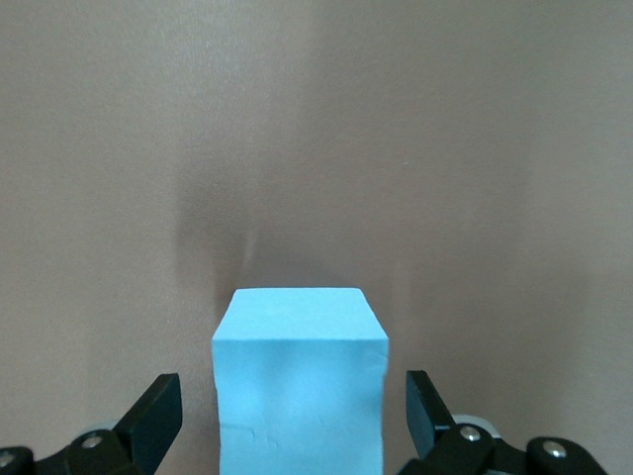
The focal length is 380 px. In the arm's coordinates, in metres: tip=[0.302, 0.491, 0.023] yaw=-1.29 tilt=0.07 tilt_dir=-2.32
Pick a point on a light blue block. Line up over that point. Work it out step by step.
Light blue block: at (300, 353)
Spot straight below the gripper: (293, 378)
Gap right in the image ≈ 0.003 m
Gap up in the image ≈ 0.029 m
Image right, in the arm's axes = (cos(yaw), sin(yaw)) = (cos(-1.29), sin(-1.29)) = (0.277, -0.961)
Image up, in the arm's axes = (-sin(yaw), cos(yaw)) = (0.961, 0.277)
Move = gap right * image right + gap up * image up = 0.003 * (0.277, -0.961) + 0.029 * (0.961, 0.277) = (0.029, 0.005) m
Goal = tip + move = (0.302, 0.491) + (0.029, 0.005) = (0.331, 0.496) m
Distance to move = sqrt(0.029^2 + 0.005^2) = 0.029 m
Already lined up (within 0.02 m)? 0.029 >= 0.02, so no
